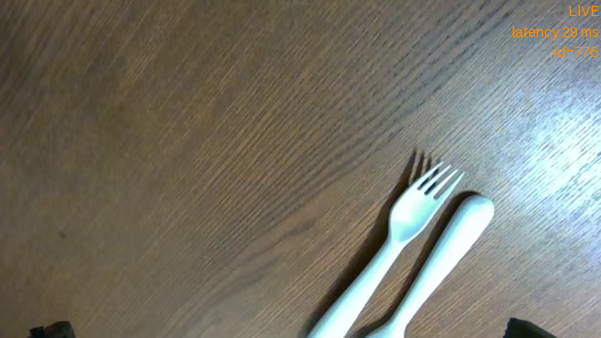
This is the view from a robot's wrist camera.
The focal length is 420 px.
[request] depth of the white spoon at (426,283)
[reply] 275 millimeters
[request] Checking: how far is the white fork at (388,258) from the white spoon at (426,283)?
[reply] 34 millimeters
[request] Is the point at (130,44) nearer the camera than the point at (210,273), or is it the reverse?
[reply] The point at (130,44)
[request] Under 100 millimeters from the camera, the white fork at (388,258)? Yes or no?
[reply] No
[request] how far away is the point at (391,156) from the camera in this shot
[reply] 253 millimeters
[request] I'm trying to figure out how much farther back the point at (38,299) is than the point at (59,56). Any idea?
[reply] 46 millimeters
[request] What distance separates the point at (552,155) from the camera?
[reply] 257 millimeters
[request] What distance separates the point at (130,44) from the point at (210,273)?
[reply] 147 millimeters
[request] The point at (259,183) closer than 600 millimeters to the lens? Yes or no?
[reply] Yes
